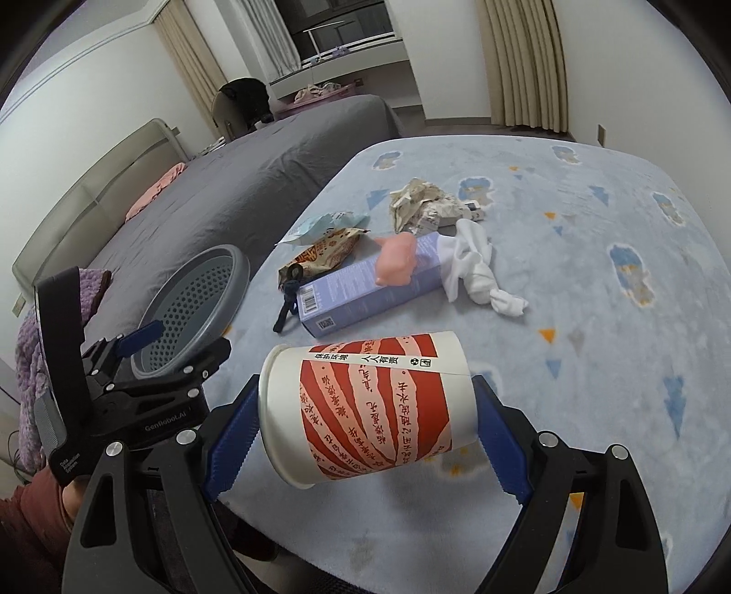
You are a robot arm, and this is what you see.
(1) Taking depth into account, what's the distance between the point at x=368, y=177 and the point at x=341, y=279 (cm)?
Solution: 28.3 centimetres
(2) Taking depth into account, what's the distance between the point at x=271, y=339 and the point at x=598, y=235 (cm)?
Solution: 39.4 centimetres
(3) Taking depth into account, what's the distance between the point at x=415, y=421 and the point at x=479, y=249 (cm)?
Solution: 21.0 centimetres
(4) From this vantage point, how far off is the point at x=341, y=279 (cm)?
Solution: 26.1 centimetres
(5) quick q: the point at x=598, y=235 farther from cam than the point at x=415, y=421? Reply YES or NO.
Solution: YES
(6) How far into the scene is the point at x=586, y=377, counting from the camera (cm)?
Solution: 16.6 centimetres
